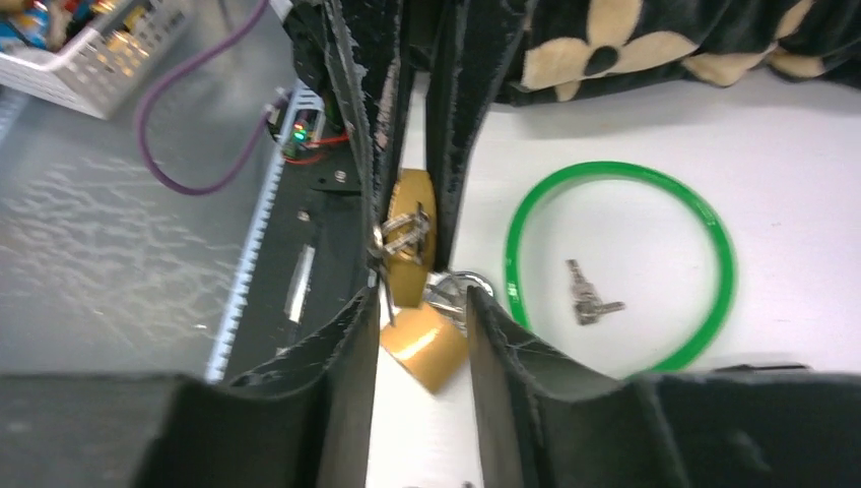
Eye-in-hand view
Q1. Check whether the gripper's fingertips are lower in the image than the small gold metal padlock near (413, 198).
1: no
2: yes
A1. 2: yes

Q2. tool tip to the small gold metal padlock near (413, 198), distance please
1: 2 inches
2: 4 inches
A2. 1: 2 inches

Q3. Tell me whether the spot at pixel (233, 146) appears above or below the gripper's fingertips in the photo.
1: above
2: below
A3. 1: above

